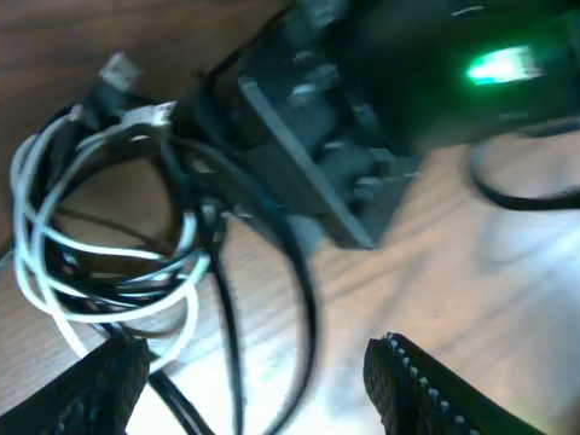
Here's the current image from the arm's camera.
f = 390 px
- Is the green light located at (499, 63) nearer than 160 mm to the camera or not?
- yes
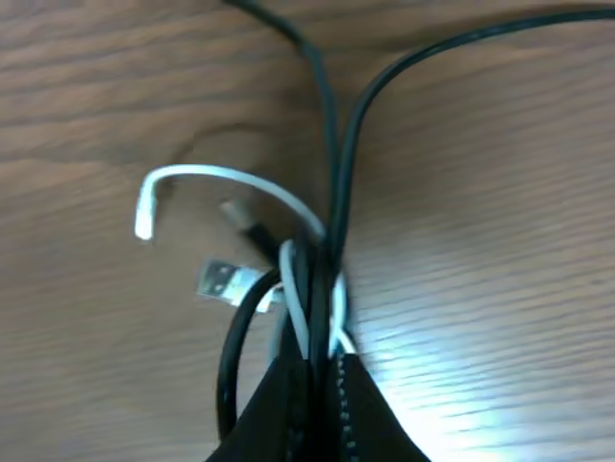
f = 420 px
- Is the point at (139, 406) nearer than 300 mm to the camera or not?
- yes
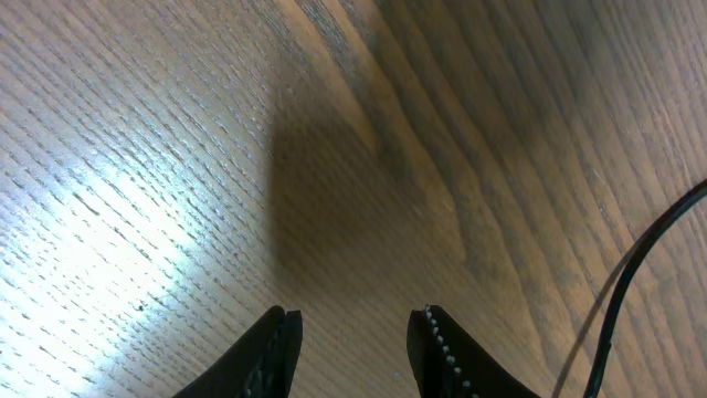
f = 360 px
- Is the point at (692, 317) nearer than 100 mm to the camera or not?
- no
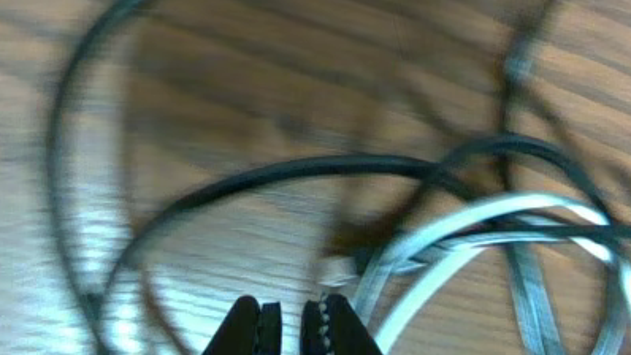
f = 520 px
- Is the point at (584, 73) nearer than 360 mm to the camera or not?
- yes
